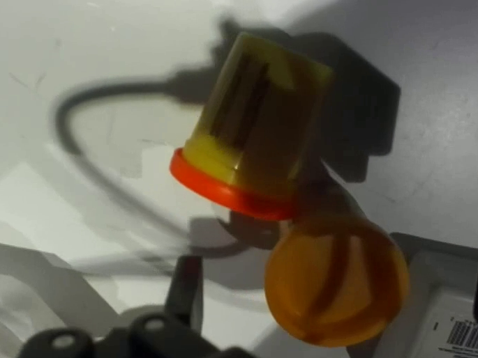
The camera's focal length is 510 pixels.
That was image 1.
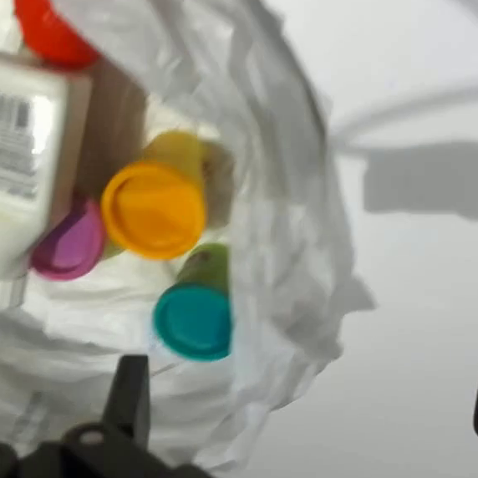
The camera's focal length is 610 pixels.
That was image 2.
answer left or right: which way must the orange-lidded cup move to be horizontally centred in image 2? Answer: right
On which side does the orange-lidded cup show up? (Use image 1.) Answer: right
